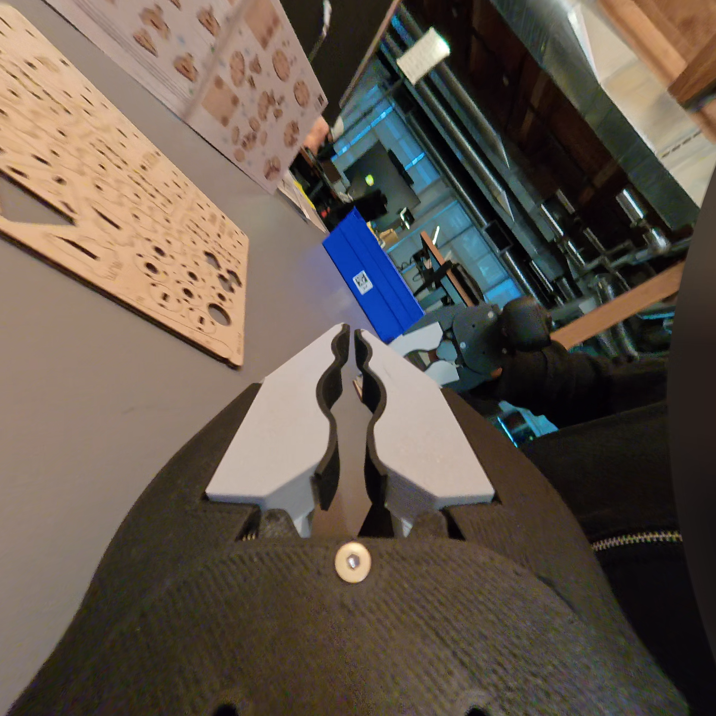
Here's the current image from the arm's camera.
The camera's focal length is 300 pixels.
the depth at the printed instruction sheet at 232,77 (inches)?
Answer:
13.7 inches.
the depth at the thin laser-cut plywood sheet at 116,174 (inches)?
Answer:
7.1 inches.
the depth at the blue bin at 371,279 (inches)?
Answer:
24.8 inches.
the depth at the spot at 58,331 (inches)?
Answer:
4.2 inches.
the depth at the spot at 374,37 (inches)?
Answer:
19.7 inches.
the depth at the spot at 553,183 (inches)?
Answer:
163.3 inches.
